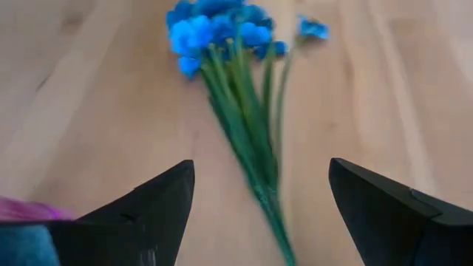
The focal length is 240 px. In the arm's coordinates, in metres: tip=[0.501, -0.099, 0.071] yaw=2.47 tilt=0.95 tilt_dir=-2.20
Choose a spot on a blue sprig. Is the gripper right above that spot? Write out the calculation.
Blue sprig: at (236, 88)
Where the gripper would land: (255, 212)
Error right in the image ~ -0.012 m
Error up in the image ~ 0.104 m
Image right, in the arm's axes = (cos(yaw), sin(yaw)) = (cos(2.47), sin(2.47)) = (-0.783, 0.622)
Image up, in the arm's axes = (-sin(yaw), cos(yaw)) = (-0.622, -0.783)
Move = error right * image right + error up * image up = -0.012 * (-0.783, 0.622) + 0.104 * (-0.622, -0.783) = (-0.055, -0.089) m
Target = tip + move = (0.501, -0.099) + (-0.055, -0.089) = (0.446, -0.188) m
Distance to move = sqrt((-0.055)**2 + (-0.089)**2) = 0.105 m
Lined up (within 0.02 m)? 0.105 >= 0.02, so no
